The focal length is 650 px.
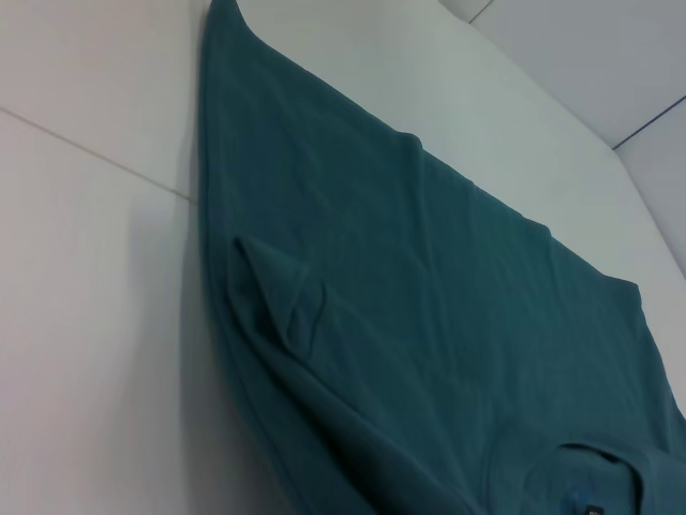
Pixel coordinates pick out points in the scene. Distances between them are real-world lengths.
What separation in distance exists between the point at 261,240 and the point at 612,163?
2.739ft

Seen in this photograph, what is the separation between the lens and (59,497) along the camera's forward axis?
7.79 inches

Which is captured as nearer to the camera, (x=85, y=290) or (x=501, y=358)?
(x=85, y=290)

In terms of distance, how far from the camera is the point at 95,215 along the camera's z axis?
0.876 feet

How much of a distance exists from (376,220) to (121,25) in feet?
0.606

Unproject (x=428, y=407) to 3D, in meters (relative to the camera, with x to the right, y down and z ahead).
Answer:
(0.049, 0.077, 0.346)

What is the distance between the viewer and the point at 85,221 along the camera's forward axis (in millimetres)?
261

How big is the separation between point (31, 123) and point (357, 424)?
18.3cm

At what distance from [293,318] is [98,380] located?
4.15 inches

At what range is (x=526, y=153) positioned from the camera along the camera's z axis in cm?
73.1

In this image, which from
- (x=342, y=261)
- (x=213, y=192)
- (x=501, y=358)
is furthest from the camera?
(x=501, y=358)

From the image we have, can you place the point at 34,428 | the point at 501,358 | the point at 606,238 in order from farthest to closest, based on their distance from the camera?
the point at 606,238, the point at 501,358, the point at 34,428

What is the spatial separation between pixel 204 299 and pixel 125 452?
78 millimetres

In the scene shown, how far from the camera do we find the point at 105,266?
25.6 cm

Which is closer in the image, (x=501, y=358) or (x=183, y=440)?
(x=183, y=440)

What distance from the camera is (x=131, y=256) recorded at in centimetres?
26.7

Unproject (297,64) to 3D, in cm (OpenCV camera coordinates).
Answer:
(-2.7, -13.9, 46.2)

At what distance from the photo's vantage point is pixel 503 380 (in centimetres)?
41.4

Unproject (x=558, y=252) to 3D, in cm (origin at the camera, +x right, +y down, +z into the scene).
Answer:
(20.8, -0.8, 61.4)

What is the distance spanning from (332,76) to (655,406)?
0.385m

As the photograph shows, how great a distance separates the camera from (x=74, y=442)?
210 millimetres

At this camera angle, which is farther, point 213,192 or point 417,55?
point 417,55

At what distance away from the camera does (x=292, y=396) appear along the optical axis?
277mm
